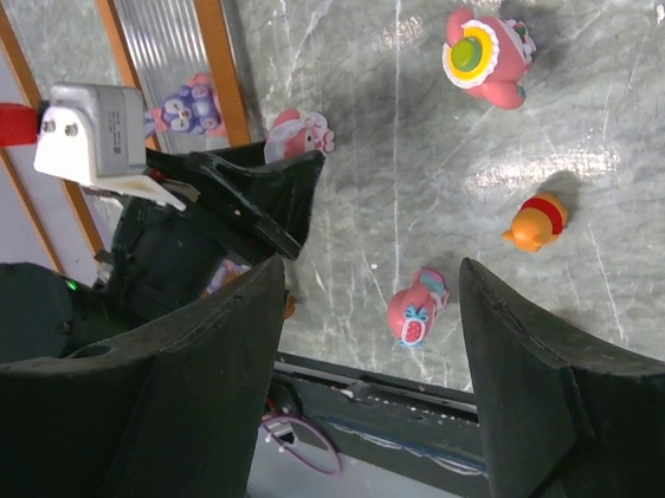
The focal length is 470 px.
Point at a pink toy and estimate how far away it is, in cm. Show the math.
Pixel: (488, 51)
Edge pixels: (444, 48), (529, 69)
Size in the image = sqrt((529 - 444)**2 + (69 - 48)**2) = 88 px
Actual size ~ 4.6 cm
Distance from the camera = focal length * actual size / size in the image = 470 * 4.6 / 88 = 24.6 cm
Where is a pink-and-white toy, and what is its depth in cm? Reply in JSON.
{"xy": [296, 134], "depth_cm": 35.1}
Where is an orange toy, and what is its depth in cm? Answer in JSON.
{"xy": [540, 220], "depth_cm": 27.4}
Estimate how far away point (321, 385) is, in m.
0.586
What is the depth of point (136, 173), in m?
0.233
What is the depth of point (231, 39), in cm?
41.0
